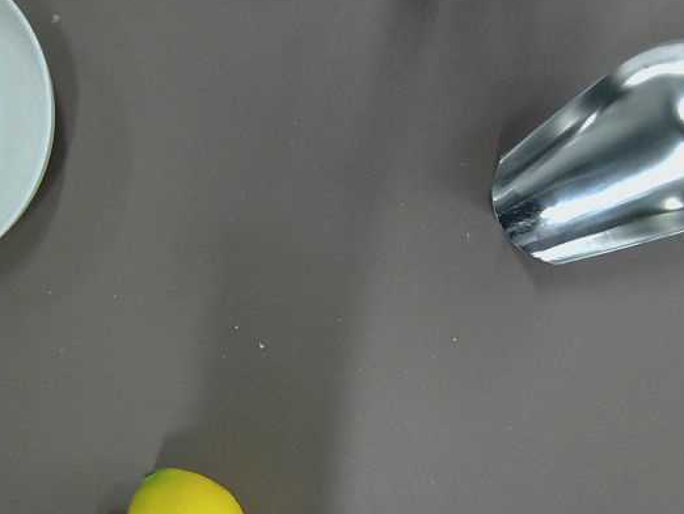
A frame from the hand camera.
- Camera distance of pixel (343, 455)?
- 367 mm.
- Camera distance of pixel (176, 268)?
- 379 mm.
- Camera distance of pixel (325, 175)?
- 370 mm.
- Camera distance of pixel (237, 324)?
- 374 mm.
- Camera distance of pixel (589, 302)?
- 354 mm.
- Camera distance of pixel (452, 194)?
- 362 mm.
